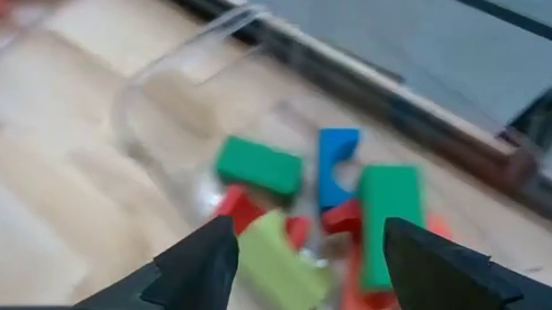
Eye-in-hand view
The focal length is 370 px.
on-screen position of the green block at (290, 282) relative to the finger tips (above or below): Below.
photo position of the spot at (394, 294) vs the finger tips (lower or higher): Lower.
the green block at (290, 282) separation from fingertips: 0.120 meters.
